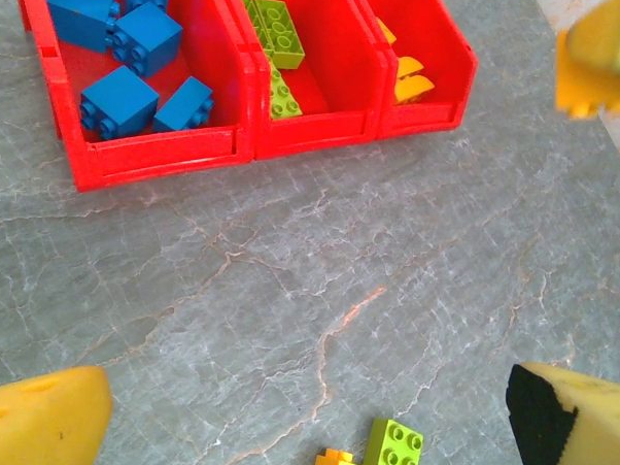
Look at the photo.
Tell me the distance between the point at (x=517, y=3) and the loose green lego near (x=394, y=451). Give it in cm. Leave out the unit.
72.7
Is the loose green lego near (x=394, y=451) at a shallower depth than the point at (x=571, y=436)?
nope
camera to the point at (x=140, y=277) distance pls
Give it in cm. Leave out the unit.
26.2
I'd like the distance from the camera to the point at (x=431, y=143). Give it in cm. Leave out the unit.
44.3
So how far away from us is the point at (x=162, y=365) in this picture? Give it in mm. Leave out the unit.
249
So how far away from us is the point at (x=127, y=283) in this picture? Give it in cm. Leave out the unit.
25.8
